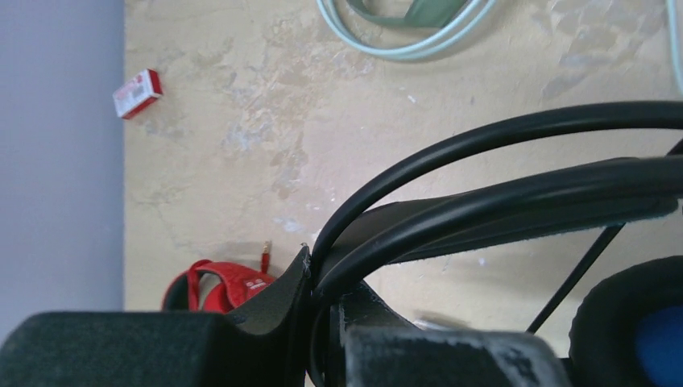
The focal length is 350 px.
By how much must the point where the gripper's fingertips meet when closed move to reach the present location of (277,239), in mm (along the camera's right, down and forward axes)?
(-69, 21, 234)

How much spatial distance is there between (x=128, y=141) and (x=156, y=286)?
21.0 cm

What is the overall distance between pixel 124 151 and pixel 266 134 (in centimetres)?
25.6

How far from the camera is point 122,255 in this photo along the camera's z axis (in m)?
0.518

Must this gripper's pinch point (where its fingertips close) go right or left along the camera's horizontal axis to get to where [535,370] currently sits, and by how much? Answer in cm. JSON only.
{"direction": "right", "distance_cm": 2.6}

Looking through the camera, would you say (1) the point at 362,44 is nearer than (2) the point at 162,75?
Yes

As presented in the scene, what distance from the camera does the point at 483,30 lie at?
293 millimetres

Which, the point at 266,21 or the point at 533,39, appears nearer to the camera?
the point at 533,39

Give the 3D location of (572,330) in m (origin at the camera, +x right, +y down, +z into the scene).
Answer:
(0.113, 0.067, 0.171)

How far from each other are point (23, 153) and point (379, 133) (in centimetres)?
44.6

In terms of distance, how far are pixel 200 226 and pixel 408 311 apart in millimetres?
274

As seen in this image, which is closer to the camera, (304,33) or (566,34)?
(566,34)

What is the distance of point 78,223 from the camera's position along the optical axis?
0.481m

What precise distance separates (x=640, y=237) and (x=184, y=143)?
475 millimetres

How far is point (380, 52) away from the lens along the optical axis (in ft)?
1.030

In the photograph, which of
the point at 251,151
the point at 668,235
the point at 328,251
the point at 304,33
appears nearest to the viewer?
the point at 328,251

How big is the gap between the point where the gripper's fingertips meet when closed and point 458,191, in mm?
188

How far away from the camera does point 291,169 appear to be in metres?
0.374

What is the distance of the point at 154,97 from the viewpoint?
1.517 feet

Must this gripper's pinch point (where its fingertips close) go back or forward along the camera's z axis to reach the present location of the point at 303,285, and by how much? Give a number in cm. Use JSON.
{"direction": "back", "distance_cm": 4.2}

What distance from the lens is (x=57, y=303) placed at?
18.14 inches

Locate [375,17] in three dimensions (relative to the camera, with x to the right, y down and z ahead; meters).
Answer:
(0.026, -0.160, 0.308)

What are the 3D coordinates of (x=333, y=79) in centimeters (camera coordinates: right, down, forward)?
(-1.4, -12.0, 35.4)

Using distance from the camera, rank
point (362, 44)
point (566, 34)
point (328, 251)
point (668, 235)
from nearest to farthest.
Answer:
point (328, 251) < point (668, 235) < point (566, 34) < point (362, 44)

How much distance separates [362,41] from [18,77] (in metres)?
0.430

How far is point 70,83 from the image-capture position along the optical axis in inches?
18.58

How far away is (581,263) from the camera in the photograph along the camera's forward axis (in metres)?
0.261
